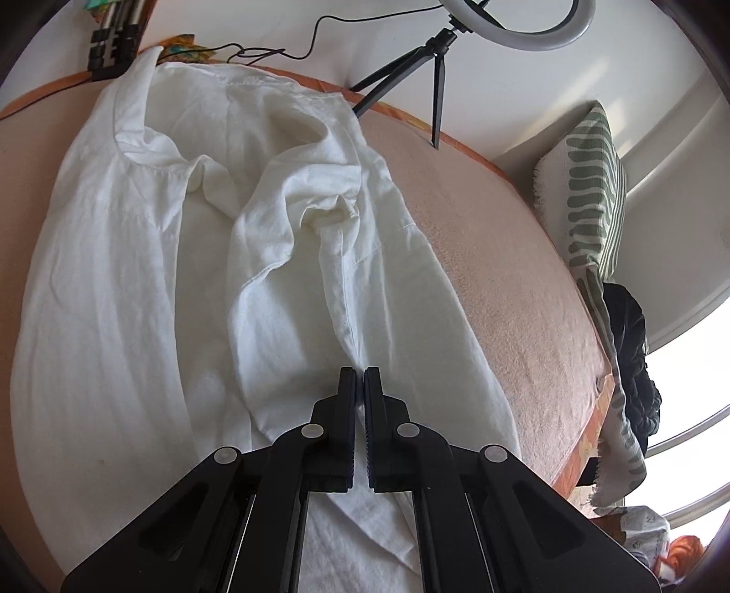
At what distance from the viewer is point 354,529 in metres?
0.09

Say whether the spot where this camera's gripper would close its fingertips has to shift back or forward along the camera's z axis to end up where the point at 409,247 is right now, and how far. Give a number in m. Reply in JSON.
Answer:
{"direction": "forward", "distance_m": 0.031}

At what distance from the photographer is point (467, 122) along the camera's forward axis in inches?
20.13

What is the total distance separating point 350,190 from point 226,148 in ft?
0.28

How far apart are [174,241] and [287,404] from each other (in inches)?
3.28

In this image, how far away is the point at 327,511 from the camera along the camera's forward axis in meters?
0.09

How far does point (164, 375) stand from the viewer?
7.4cm

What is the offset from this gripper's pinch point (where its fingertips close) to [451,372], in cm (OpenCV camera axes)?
(4.6, 0.1, 0.1)

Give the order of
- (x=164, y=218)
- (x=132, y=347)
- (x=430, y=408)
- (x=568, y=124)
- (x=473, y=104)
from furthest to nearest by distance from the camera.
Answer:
(x=568, y=124)
(x=473, y=104)
(x=430, y=408)
(x=164, y=218)
(x=132, y=347)

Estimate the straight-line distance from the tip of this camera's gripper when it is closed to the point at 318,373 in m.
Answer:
0.03

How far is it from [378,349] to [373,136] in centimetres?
27.9

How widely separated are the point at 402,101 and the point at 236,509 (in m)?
0.60

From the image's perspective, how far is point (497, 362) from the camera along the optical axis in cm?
20.2

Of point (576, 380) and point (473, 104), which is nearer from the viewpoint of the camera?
point (576, 380)

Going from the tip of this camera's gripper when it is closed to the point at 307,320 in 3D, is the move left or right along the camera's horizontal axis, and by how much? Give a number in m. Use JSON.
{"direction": "left", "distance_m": 0.023}

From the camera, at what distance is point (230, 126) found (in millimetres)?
153

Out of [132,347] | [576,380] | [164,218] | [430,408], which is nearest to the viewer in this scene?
[132,347]

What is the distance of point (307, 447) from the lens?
0.07 m

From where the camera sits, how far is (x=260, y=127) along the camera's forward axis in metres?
0.16

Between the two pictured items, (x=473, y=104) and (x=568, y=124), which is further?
(x=568, y=124)

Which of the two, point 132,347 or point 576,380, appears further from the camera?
point 576,380

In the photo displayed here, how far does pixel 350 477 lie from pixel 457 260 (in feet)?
0.72

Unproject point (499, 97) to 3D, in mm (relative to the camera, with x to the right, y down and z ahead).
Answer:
(313, -455, 448)

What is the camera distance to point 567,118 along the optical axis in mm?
501

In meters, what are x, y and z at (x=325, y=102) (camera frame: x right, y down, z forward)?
(-0.035, -0.197, 0.227)

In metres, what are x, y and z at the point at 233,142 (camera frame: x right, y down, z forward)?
(-0.083, -0.104, 0.149)

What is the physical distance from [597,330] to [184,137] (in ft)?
2.69
